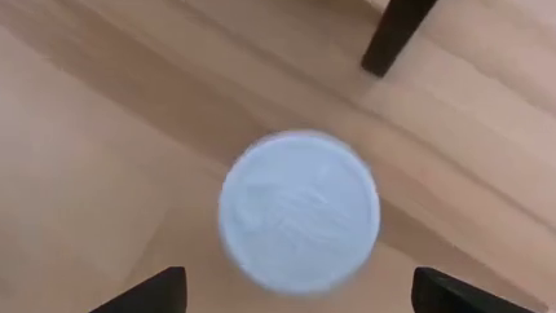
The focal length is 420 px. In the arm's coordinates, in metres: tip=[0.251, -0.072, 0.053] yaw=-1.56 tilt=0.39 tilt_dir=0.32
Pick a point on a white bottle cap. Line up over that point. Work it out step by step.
White bottle cap: pixel (301, 211)
Where the gripper would land: (305, 281)
Offset right in the image: about -0.001 m
Offset up in the image: about 0.018 m
Image right, in the arm's axes = (cos(yaw), sin(yaw)) = (cos(-1.56), sin(-1.56)) = (0.011, -1.000)
Image up, in the arm's axes = (-sin(yaw), cos(yaw)) = (1.000, 0.011)
Move = offset right * image right + offset up * image up = -0.001 * (0.011, -1.000) + 0.018 * (1.000, 0.011) = (0.018, 0.001) m
Target = tip + move = (0.251, -0.072) + (0.018, 0.001) = (0.269, -0.071) m
Distance to move = sqrt(0.018^2 + 0.001^2) = 0.018 m
Already lined up (within 0.02 m)? 0.018 < 0.02, so yes
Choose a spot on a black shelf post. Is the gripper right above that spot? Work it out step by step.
Black shelf post: pixel (402, 22)
Where the gripper would land: (305, 281)
Offset right in the image: about 0.030 m
Offset up in the image: about 0.080 m
Image right, in the arm's axes = (cos(yaw), sin(yaw)) = (cos(-1.56), sin(-1.56)) = (0.011, -1.000)
Image up, in the arm's axes = (-sin(yaw), cos(yaw)) = (1.000, 0.011)
Move = offset right * image right + offset up * image up = 0.030 * (0.011, -1.000) + 0.080 * (1.000, 0.011) = (0.080, -0.029) m
Target = tip + move = (0.251, -0.072) + (0.080, -0.029) = (0.331, -0.101) m
Distance to move = sqrt(0.080^2 + (-0.029)^2) = 0.085 m
Lined up (within 0.02 m)? 0.085 >= 0.02, so no
